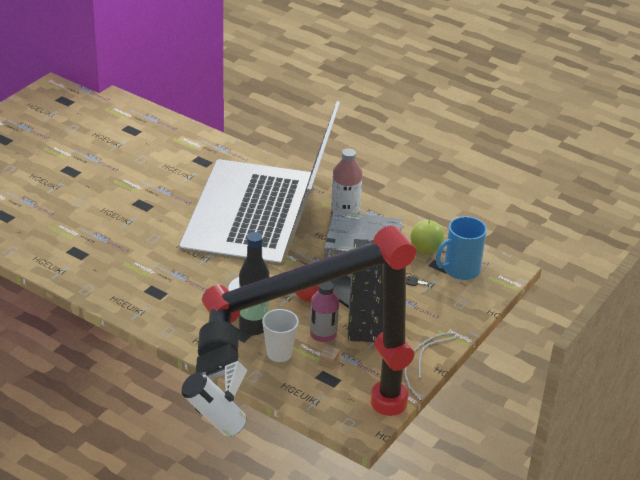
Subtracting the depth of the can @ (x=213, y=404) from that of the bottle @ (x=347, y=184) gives 0.65 metres.
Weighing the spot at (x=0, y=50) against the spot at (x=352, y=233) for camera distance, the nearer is the spot at (x=352, y=233).
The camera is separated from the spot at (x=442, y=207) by 4.54 metres.
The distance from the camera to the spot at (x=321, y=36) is 5.41 metres.
